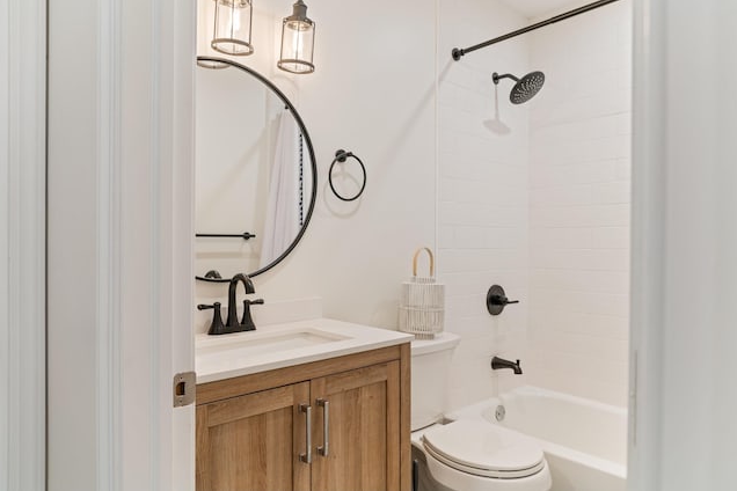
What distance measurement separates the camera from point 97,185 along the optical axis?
0.72m

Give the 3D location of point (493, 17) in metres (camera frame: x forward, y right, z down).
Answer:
(2.72, 0.71, -1.29)

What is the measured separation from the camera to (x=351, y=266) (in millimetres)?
2059

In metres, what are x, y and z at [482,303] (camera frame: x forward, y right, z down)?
(2.64, 0.63, 0.32)

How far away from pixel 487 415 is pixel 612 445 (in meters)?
0.62

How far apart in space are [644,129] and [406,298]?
1.82 m

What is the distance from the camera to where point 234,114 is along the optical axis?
67.6 inches

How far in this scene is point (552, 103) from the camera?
2.83 m

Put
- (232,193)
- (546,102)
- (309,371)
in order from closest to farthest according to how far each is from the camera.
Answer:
1. (309,371)
2. (232,193)
3. (546,102)

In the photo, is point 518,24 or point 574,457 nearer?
point 574,457

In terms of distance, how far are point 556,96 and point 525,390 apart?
1.73m

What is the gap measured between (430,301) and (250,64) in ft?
3.88

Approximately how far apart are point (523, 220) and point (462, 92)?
0.87 metres

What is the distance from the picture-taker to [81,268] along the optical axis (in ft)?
2.50

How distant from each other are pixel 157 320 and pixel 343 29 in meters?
1.63

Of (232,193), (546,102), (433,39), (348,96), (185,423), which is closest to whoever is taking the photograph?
(185,423)

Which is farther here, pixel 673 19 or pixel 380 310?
pixel 380 310

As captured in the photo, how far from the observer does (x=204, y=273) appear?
5.38ft

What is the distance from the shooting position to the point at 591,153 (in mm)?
2652

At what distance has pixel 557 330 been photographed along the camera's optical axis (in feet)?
9.14

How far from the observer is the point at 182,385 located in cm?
80

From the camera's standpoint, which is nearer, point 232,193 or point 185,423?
point 185,423

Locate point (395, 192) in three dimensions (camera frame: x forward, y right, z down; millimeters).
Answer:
(2236, 127, -246)
